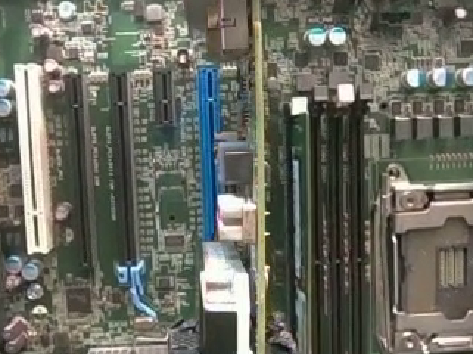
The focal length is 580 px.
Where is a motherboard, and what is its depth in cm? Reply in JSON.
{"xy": [439, 89], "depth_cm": 27.5}
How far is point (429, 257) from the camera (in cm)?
28.1
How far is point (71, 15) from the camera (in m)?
0.267
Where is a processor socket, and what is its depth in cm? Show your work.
Pixel: (453, 244)
Opposite edges: (448, 184), (454, 352)
Span in pixels = √((454 - 448)² + (352 - 184)²) = 168 px
Real span ≈ 8.4 cm
Distance = focal length · real span / span in pixels = 580 · 8.4 / 168 = 29.0 cm
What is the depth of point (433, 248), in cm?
28.0
